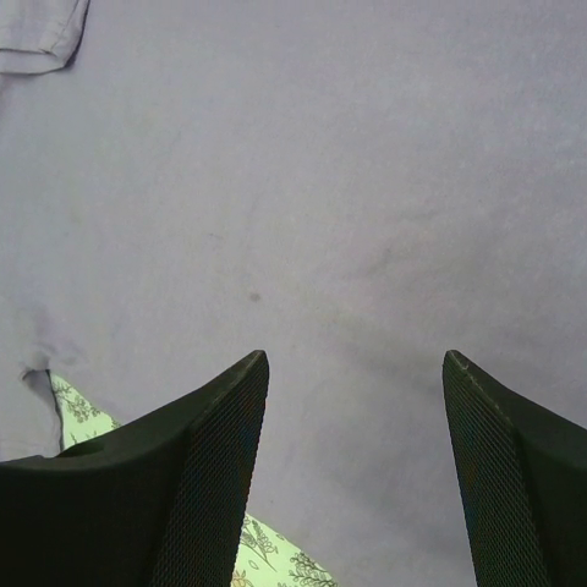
1. whats the distance to the cloth at (14, 36) from the gripper fingers
34.0 cm
